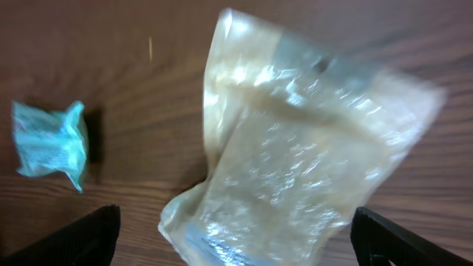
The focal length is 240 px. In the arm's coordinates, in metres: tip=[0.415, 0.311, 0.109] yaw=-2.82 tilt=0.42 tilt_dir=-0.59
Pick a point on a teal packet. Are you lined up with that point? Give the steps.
Teal packet: pixel (49, 132)
Where the gripper would land: (269, 161)
Offset right in the image ≈ -0.207 m
Offset up in the image ≈ 0.020 m
Image right, in the arm's axes = (cos(yaw), sin(yaw)) = (cos(-2.82), sin(-2.82)) = (-0.949, -0.316)
Image up, in the arm's axes = (-sin(yaw), cos(yaw)) = (0.316, -0.949)
Move = offset right * image right + offset up * image up = -0.207 * (-0.949, -0.316) + 0.020 * (0.316, -0.949) = (0.203, 0.046) m
New position = tip + move = (0.415, 0.311) + (0.203, 0.046) = (0.618, 0.357) m
Distance to move = sqrt(0.203^2 + 0.046^2) = 0.208 m
Lined up (within 0.02 m)? 0.208 >= 0.02, so no
